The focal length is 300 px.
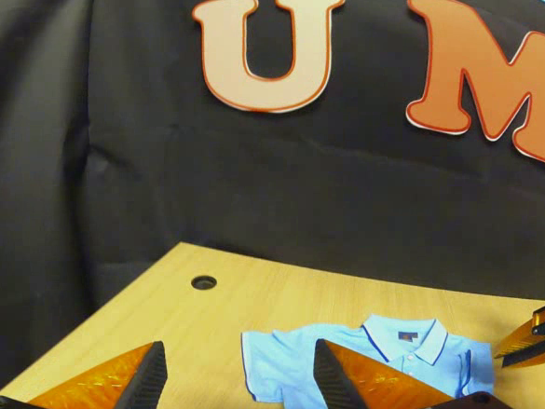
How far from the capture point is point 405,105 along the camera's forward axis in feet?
1.633

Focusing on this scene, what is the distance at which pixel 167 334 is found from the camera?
458 mm

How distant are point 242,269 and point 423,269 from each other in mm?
433

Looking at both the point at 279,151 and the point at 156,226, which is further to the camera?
the point at 156,226

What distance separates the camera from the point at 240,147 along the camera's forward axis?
644mm

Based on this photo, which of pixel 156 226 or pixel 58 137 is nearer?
pixel 58 137

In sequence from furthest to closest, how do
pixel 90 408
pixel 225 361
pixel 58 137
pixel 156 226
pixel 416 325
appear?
pixel 156 226 > pixel 58 137 > pixel 416 325 > pixel 225 361 > pixel 90 408

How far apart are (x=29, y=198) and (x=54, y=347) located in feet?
1.314

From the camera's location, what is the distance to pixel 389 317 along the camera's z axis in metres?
0.537

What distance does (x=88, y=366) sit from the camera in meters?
0.346

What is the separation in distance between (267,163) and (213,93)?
221 millimetres

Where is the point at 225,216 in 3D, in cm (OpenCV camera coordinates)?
(-11.3, 3.3, 71.9)

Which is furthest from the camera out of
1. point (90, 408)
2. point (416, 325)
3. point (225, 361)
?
point (416, 325)

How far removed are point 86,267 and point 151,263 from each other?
18.6 cm

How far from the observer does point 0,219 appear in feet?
1.565

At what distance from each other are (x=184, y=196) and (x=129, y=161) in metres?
0.174

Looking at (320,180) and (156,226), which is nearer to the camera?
(320,180)

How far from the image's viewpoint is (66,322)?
2.022ft

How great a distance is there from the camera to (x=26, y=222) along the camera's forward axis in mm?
529

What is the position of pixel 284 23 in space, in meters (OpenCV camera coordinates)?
(0.039, -0.438, 0.528)

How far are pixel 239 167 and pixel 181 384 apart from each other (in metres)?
0.508

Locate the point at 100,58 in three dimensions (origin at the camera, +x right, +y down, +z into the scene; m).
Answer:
(-0.426, -0.448, 0.593)

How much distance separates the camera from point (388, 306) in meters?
0.571
